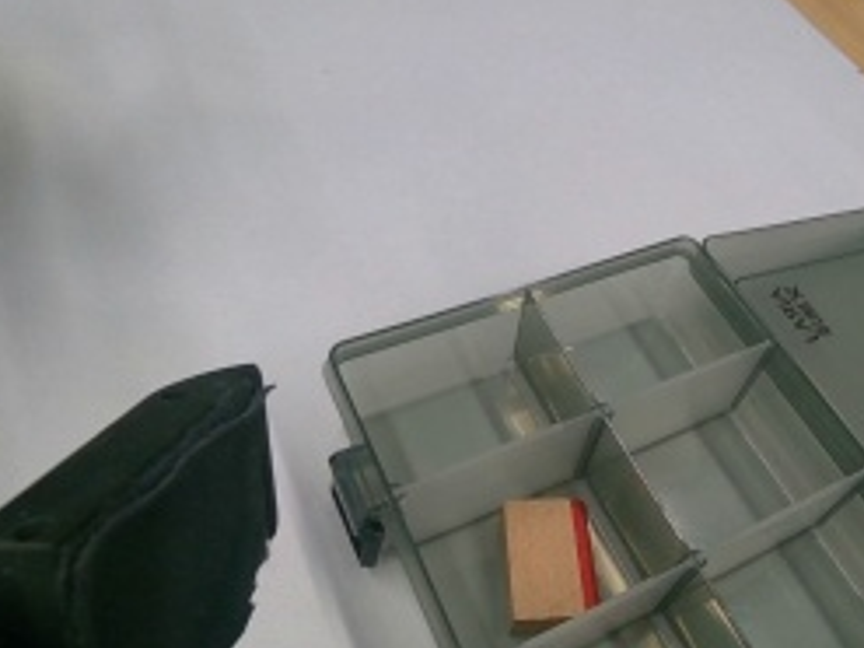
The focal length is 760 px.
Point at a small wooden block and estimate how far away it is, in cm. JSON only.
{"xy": [547, 527], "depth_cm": 22.3}
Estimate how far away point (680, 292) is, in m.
0.29
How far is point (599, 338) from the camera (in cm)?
28.3
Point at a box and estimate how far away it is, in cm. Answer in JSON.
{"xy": [715, 387], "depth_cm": 24.6}
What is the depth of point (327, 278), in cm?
28.3
